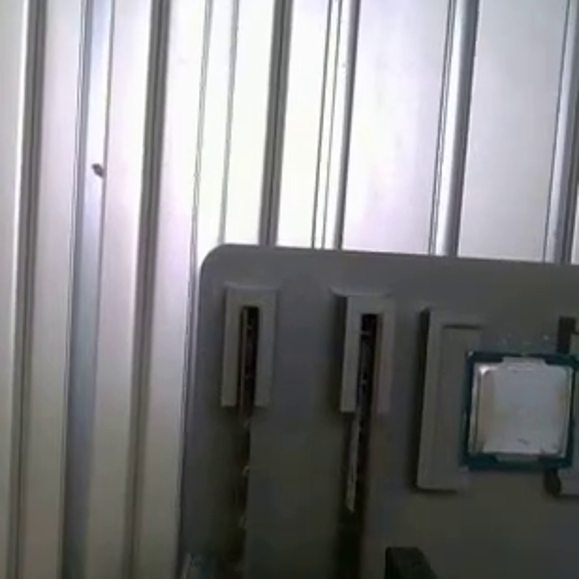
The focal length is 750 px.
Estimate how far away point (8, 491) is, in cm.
25.4
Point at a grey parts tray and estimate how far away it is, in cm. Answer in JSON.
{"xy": [557, 549], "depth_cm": 25.1}
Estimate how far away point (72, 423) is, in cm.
25.2
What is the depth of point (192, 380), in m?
0.246
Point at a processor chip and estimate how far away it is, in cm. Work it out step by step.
Pixel: (519, 393)
Edges: (517, 469), (523, 356)
Size in pixels = sqrt((523 - 517)^2 + (469 - 356)^2) = 113 px
Actual size: about 3.7 cm
Depth = focal length * actual size / size in pixels = 750 * 3.7 / 113 = 24.6 cm
